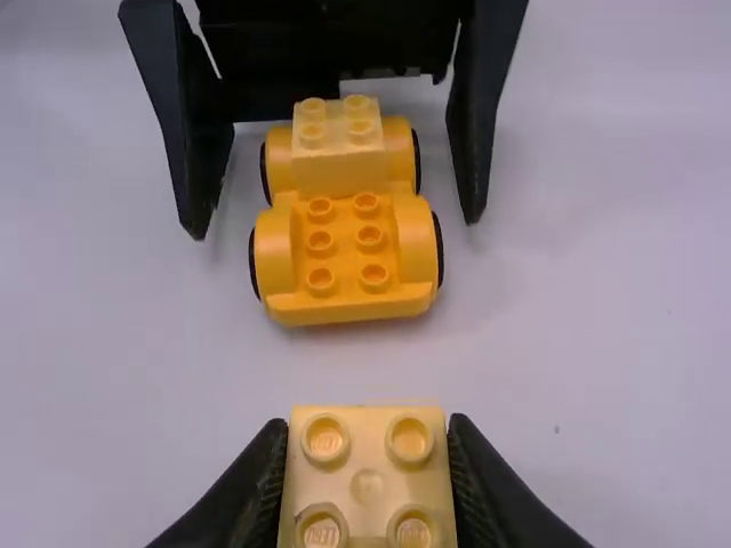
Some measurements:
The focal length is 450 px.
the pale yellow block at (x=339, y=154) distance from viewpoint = 14.8 centimetres
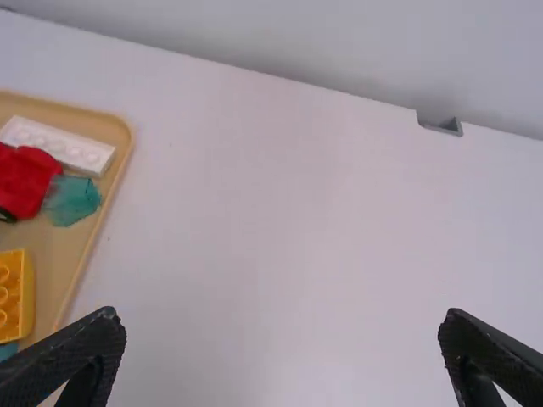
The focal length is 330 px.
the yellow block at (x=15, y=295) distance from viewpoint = 22.9 centimetres
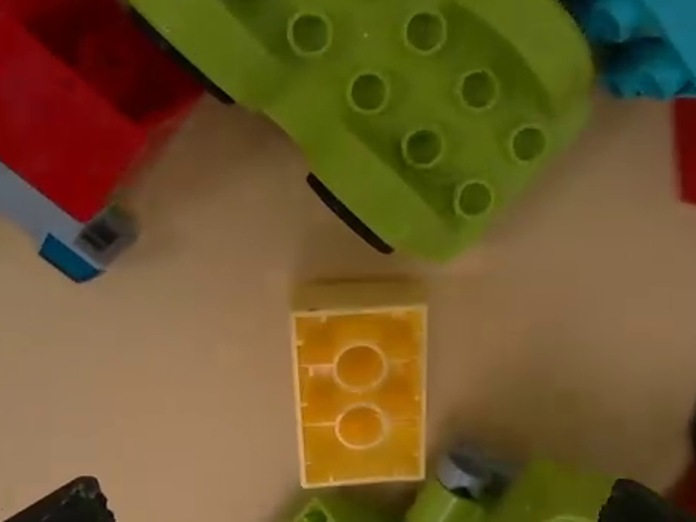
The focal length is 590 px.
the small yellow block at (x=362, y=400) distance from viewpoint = 14.5 centimetres
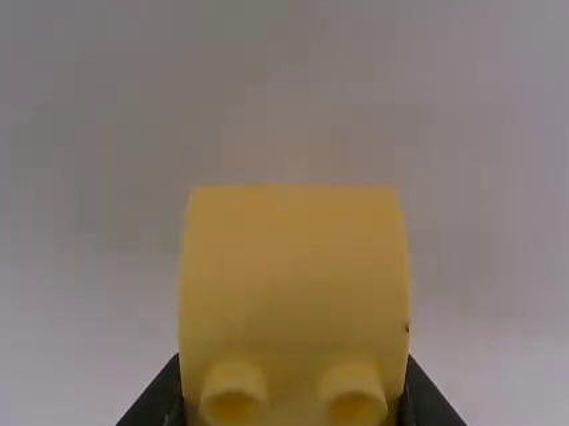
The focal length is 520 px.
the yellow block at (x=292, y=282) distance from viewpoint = 7.7 centimetres
